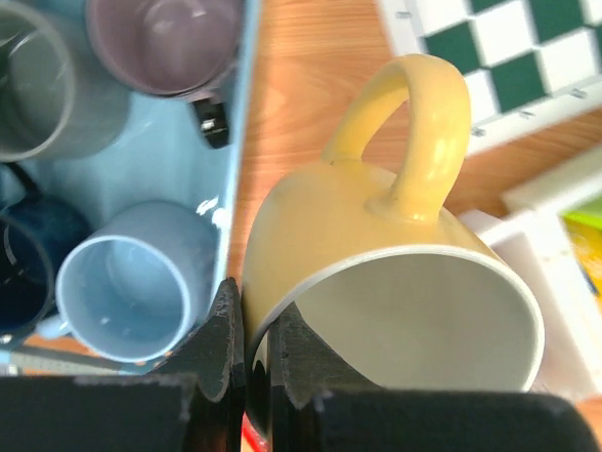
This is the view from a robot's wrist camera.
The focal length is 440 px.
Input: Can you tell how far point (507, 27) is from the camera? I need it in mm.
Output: 331 millimeters
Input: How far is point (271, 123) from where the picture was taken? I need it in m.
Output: 0.343 meters
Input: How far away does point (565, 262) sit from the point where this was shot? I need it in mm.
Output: 290 millimeters
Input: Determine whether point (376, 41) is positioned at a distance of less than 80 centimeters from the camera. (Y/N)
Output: Y
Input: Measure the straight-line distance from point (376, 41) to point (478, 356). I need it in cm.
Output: 25.9 centimeters
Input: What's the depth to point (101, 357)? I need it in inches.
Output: 12.0 inches
